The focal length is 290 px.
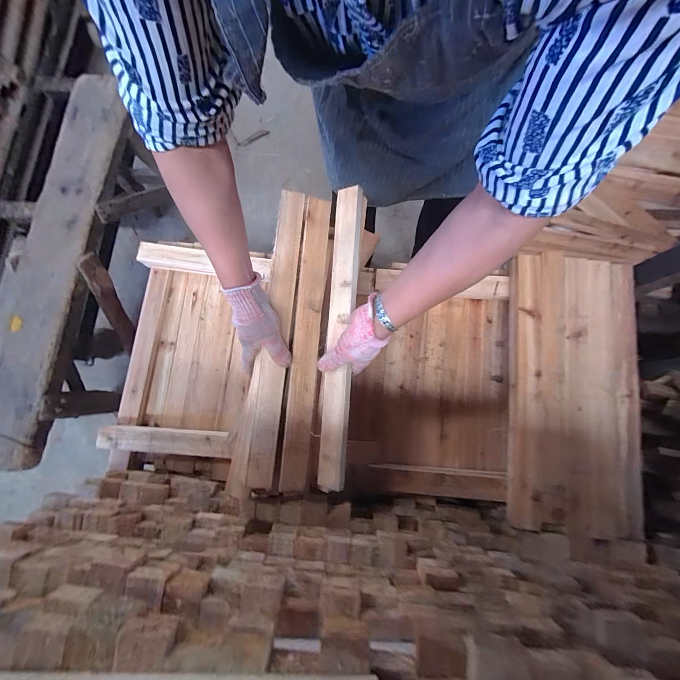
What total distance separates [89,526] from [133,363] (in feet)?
0.975

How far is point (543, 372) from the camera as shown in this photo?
21.30 inches

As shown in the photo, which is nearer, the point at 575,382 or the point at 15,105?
the point at 575,382

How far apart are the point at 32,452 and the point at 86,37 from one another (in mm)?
1726

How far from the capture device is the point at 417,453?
595 mm

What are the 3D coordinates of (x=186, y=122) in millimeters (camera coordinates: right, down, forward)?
(-152, -216, 284)

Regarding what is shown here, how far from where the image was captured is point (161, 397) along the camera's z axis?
61.9 cm

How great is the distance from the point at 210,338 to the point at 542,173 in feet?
2.047

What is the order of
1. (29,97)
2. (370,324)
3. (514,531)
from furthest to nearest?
(29,97)
(514,531)
(370,324)

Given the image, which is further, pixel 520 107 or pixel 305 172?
pixel 305 172

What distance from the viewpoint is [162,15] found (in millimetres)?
205

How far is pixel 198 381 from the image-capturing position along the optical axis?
2.060ft

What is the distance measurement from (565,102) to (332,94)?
16.46 inches

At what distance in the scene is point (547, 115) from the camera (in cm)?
18.4

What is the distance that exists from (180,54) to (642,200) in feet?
3.865

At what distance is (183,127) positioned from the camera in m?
0.288

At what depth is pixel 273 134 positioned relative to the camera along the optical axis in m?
1.225

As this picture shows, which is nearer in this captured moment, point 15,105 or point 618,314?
point 618,314

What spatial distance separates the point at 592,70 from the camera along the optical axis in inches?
6.09

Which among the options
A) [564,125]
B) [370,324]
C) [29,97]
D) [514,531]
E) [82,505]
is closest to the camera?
[564,125]

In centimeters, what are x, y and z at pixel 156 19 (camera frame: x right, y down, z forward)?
(-13.2, -23.0, 20.6)

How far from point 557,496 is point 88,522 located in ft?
2.549

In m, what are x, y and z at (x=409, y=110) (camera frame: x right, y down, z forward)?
(0.109, -0.360, 0.448)
